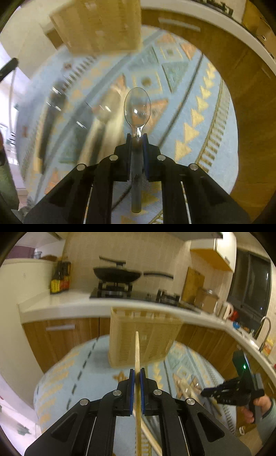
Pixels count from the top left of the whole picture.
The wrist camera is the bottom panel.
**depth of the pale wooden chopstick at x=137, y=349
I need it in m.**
About 0.149 m

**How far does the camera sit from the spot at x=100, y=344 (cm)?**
About 34.1 cm

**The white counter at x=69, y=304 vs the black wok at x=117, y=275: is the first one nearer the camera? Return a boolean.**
True

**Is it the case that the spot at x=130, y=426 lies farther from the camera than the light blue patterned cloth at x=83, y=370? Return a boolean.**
False

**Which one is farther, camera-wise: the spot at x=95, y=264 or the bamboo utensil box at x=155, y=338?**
The spot at x=95, y=264

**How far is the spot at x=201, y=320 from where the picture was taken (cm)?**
About 57.7 cm

